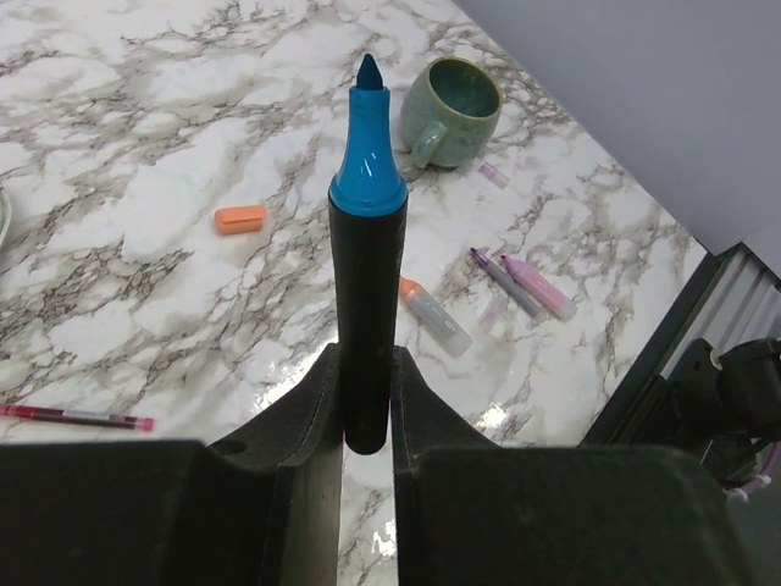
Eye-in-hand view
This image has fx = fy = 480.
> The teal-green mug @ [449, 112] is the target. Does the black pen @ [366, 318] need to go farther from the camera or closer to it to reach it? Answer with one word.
Farther
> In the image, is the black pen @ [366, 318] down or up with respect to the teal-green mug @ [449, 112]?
Down
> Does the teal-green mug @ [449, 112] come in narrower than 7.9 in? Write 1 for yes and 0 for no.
1
